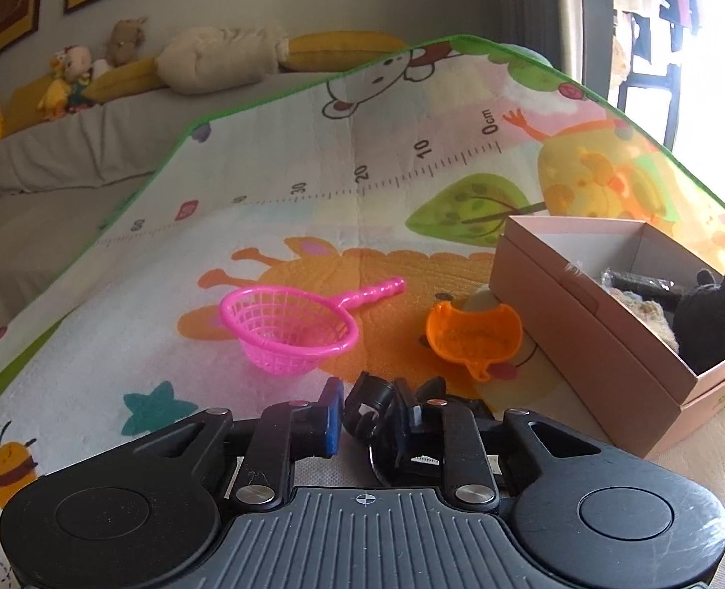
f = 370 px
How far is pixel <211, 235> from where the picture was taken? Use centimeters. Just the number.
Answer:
39.2
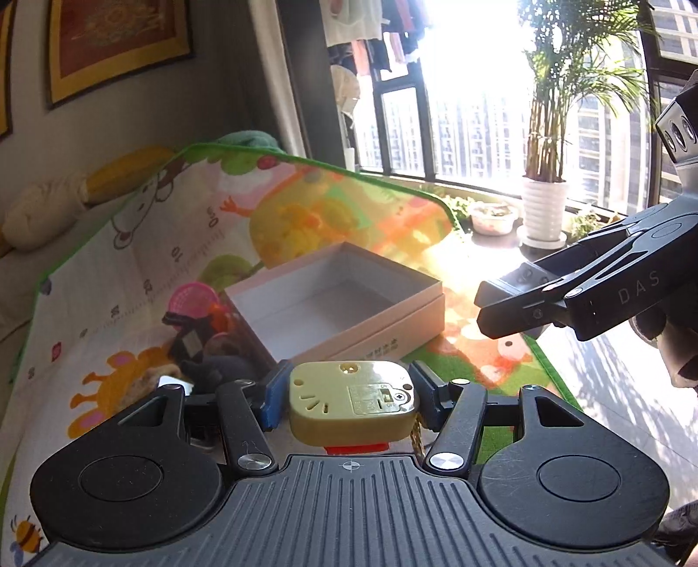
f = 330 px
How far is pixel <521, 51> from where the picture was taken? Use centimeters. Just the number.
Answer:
126.8
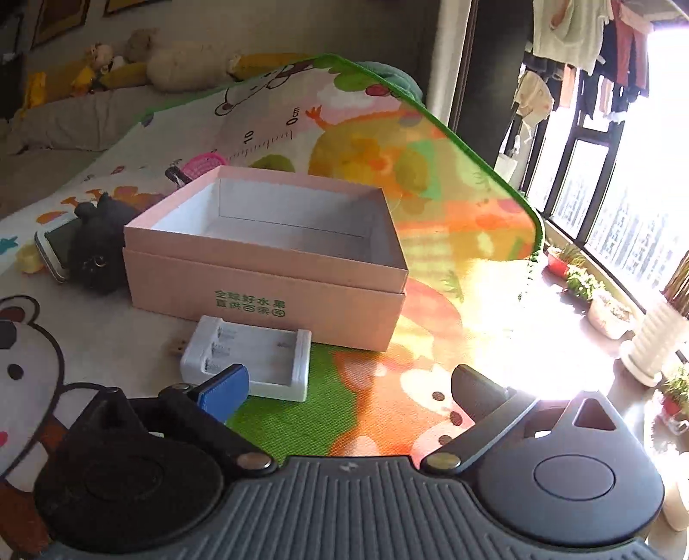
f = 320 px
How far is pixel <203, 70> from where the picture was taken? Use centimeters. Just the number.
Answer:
87.3
